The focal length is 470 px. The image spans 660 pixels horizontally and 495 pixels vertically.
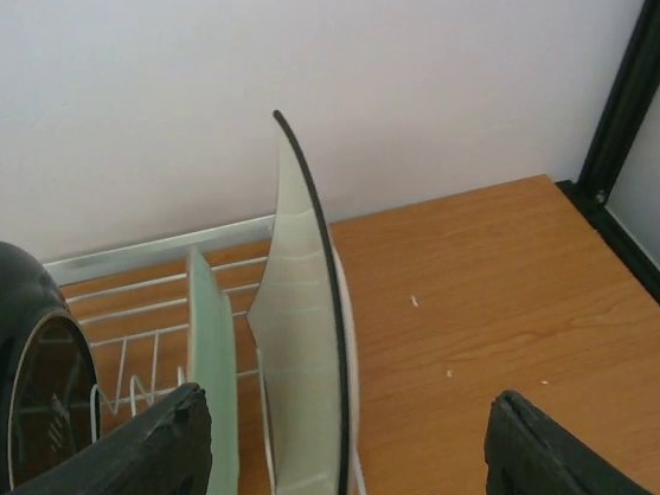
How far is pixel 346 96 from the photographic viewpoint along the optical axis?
1.396 feet

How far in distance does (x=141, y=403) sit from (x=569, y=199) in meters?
0.492

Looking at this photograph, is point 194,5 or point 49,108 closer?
point 194,5

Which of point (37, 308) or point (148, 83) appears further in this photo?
point (148, 83)

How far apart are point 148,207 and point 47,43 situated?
17.0cm

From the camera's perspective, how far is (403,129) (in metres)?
0.463

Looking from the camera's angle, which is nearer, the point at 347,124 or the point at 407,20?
the point at 407,20

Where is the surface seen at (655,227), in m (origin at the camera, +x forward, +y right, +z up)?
(0.484, 0.352, 0.021)

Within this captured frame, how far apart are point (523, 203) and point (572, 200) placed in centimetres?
6.2

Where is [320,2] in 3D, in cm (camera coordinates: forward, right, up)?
(36.5, -0.7, 19.3)

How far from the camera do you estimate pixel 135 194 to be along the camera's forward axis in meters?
0.463

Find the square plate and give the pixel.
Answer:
[298, 358]

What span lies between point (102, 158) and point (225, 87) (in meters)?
0.134

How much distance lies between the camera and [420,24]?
1.280 feet

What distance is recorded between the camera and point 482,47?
415 millimetres

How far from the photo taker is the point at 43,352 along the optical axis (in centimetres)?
26.9

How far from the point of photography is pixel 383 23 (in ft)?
1.260

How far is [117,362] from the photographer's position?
436 mm
